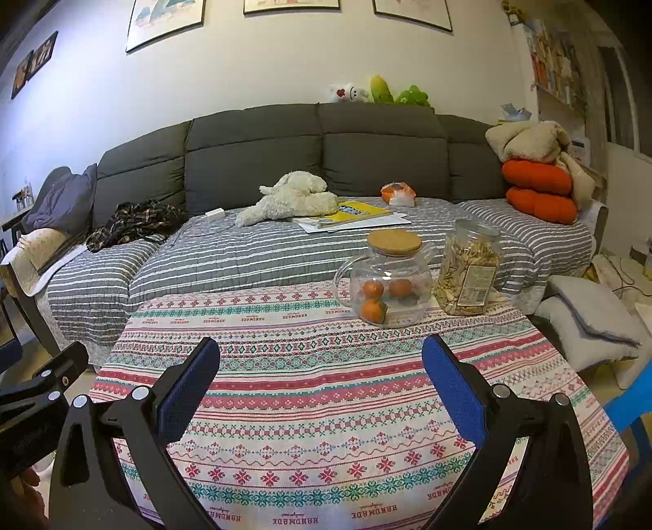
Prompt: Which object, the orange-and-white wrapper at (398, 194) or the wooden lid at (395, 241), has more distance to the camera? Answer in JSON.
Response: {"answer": "orange-and-white wrapper"}

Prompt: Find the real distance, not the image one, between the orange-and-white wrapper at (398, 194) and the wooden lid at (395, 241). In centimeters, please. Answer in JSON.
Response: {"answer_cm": 52.0}

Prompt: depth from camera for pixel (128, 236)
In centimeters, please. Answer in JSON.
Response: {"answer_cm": 65.3}

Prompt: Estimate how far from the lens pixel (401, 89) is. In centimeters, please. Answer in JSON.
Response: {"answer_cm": 99.3}

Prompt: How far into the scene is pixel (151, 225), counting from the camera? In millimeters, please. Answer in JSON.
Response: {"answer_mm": 713}

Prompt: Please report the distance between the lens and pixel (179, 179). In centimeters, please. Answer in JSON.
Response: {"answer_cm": 87.1}

